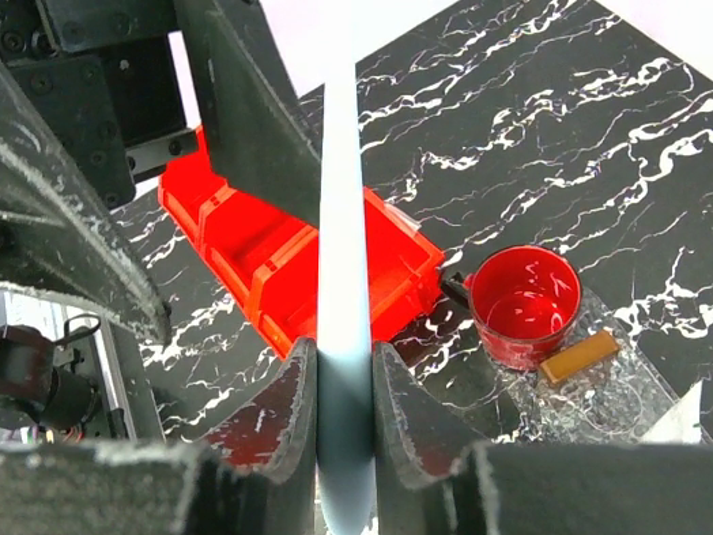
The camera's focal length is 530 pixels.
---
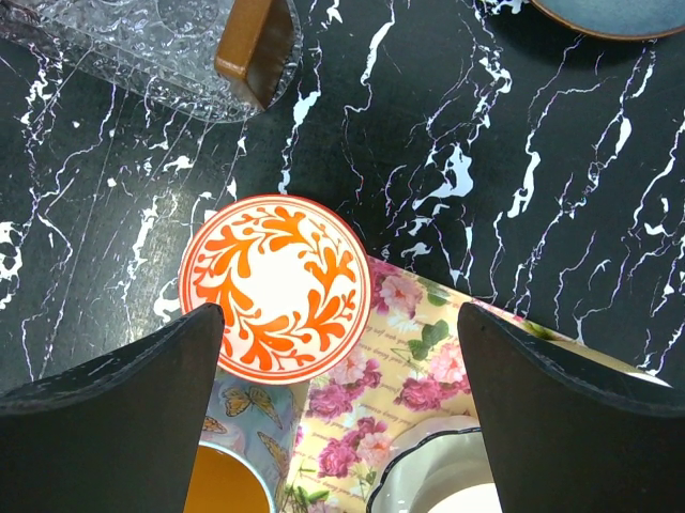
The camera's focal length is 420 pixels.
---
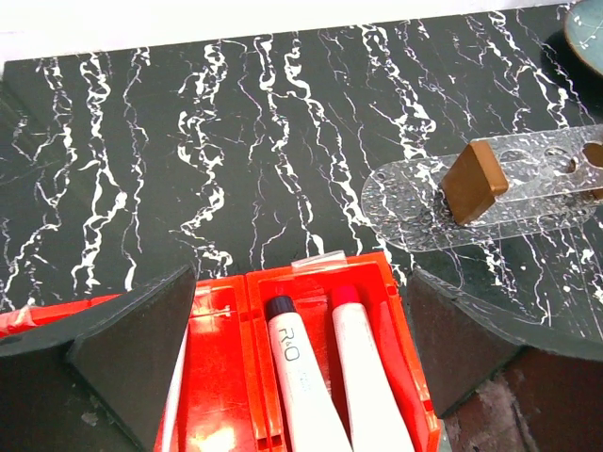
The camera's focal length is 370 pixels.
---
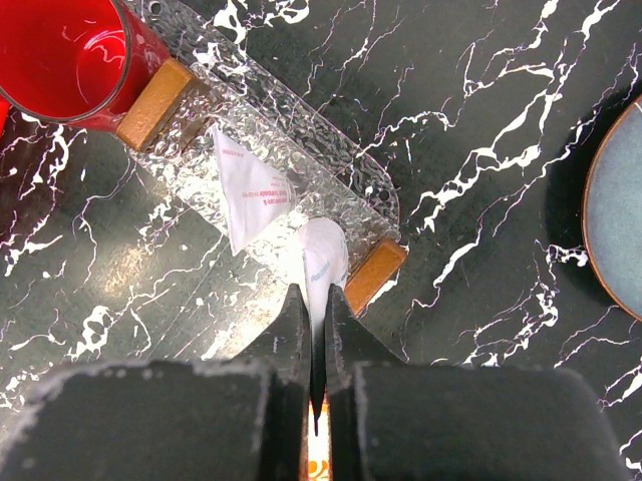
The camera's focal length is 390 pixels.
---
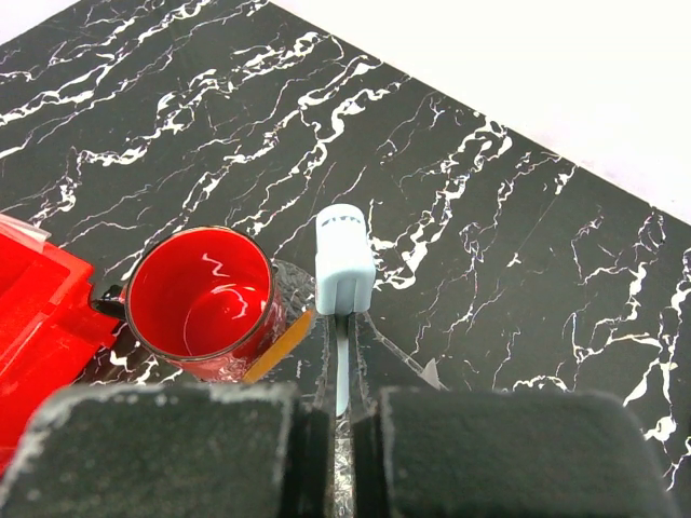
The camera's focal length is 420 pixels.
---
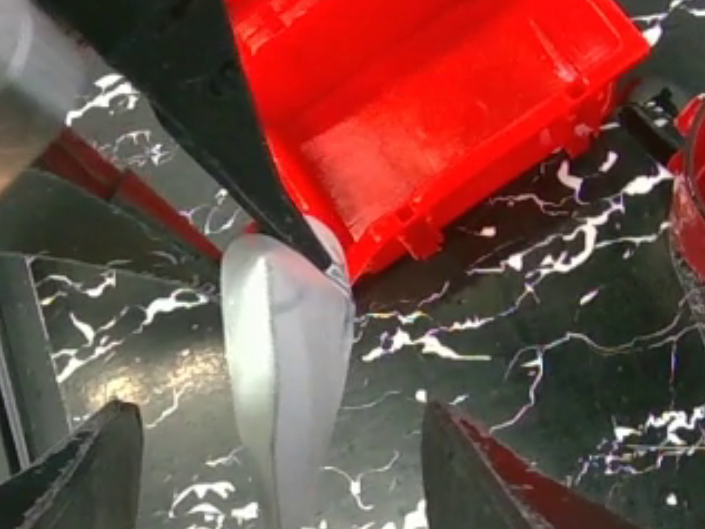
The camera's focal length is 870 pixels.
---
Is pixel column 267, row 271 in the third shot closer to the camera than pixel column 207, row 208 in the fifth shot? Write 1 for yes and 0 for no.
1
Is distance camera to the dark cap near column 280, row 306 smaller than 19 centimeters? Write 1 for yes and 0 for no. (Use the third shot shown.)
0
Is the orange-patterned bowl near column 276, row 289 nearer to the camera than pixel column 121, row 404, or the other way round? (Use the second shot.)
pixel column 121, row 404
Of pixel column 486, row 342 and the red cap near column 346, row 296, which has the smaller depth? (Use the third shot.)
pixel column 486, row 342
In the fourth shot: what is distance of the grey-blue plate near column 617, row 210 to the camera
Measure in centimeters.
30.8
